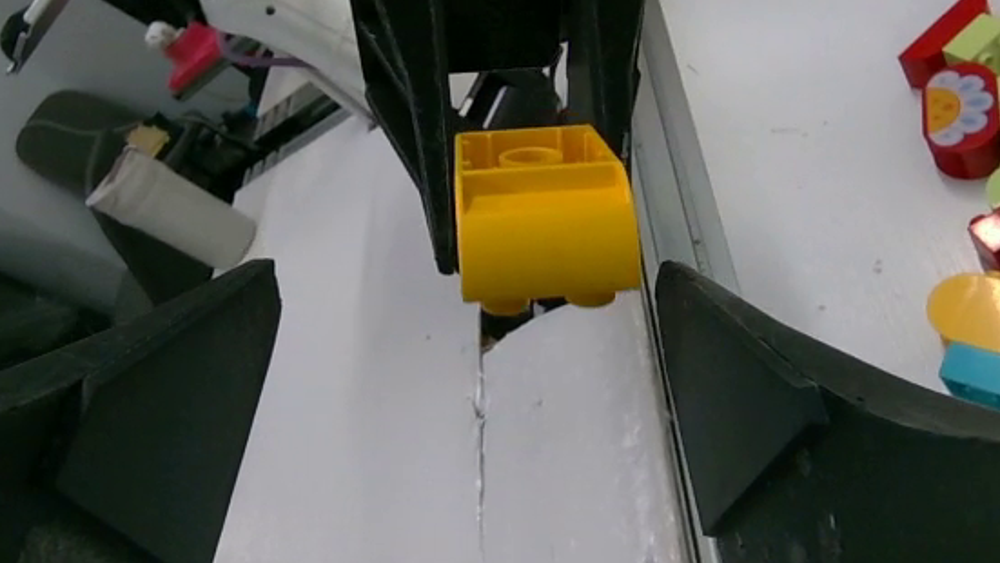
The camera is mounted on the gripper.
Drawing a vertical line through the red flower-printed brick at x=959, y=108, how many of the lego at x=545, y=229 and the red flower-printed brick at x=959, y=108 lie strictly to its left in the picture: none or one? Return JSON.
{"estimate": "one"}

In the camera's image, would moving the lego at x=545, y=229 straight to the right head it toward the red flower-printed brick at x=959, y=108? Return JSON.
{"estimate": "yes"}

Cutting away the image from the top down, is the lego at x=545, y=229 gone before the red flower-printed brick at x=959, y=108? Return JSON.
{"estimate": "no"}

